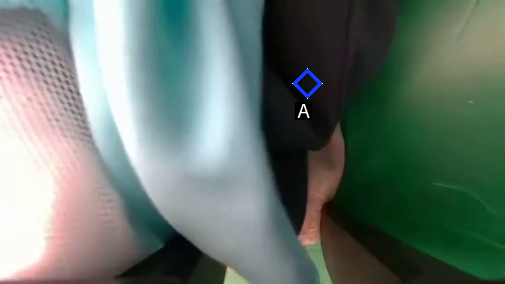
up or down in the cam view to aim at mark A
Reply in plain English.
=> Up from the camera's view.
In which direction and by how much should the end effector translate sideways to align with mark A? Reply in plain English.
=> For mark A: 0.5 cm right.
